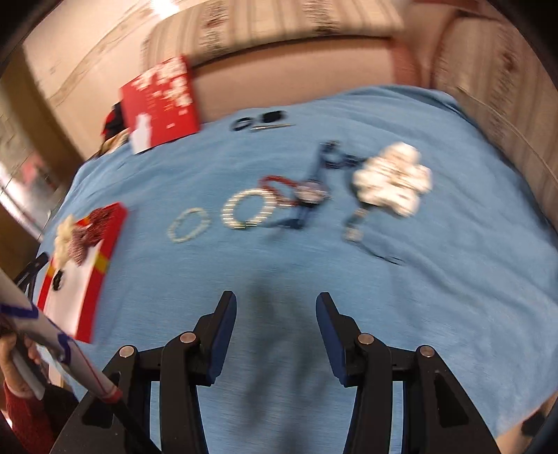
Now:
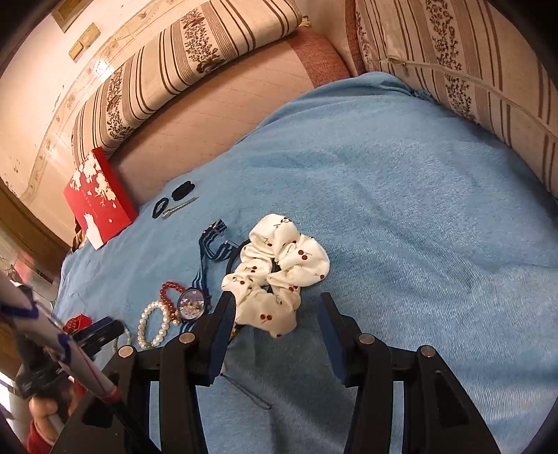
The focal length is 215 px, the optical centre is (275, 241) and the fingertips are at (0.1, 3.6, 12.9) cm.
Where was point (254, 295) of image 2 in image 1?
[391, 186]
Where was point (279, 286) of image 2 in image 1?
[407, 186]
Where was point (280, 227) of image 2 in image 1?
[412, 152]
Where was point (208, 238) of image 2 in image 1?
[325, 150]
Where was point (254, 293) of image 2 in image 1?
[387, 184]
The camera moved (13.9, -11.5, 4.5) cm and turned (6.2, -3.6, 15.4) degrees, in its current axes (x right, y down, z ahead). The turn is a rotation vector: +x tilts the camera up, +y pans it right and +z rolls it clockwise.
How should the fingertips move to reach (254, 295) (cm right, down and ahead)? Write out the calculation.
Match in image 1: (391, 186)
Lens distortion: too large to triangulate
Depth ~ 16.0 cm
Right of the camera = (x - centre x) * depth / focal length = (254 - 275) * 16.0 / 215 = -1.6 cm
Down from the camera = (y - centre y) * depth / focal length = (295 - 241) * 16.0 / 215 = 4.0 cm
From the fingertips = (right, down, depth) - fingertips = (-1.6, 4.0, 16.0) - (0.1, 3.6, 12.9) = (-1.7, 0.4, 3.1) cm
Would the fingertips close on that exact spot? no
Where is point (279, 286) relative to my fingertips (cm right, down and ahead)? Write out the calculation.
Match in image 1: (407, 186)
Lens distortion: too large to triangulate
Depth ~ 15.9 cm
Right of the camera = (x - centre x) * depth / focal length = (279 - 275) * 15.9 / 215 = 0.3 cm
Down from the camera = (y - centre y) * depth / focal length = (286 - 241) * 15.9 / 215 = 3.3 cm
From the fingertips = (right, down, depth) - fingertips = (0.3, 3.3, 15.9) - (0.1, 3.6, 12.9) = (0.2, -0.3, 3.0) cm
Would the fingertips close on that exact spot? no
